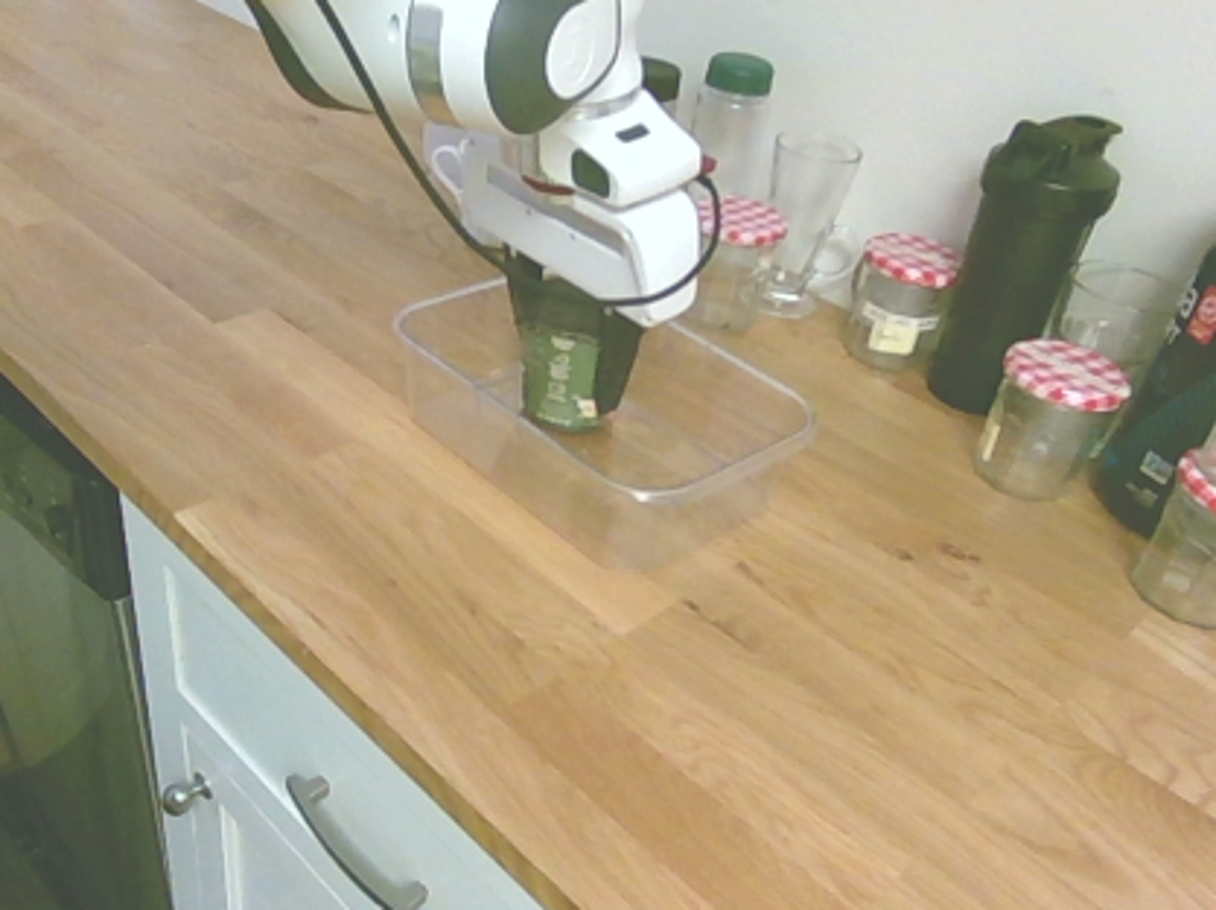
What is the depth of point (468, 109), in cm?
57.0
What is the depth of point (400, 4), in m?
0.558
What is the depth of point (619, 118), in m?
0.658
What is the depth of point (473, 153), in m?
0.768
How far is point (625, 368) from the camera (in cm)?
77.0
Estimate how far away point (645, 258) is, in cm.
65.8
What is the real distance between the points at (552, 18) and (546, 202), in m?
0.189
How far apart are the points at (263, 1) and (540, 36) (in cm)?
14.3
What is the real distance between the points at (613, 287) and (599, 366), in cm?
7.6
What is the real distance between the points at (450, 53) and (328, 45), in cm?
7.5
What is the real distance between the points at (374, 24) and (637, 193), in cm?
16.9
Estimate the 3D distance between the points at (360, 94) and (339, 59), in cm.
2.1
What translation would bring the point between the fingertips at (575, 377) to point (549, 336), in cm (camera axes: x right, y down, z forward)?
-1.8, -3.2, 1.5
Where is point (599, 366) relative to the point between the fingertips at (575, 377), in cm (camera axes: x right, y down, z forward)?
1.2, -0.1, -5.3
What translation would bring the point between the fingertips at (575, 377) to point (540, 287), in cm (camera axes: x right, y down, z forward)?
-2.6, -6.2, -1.6
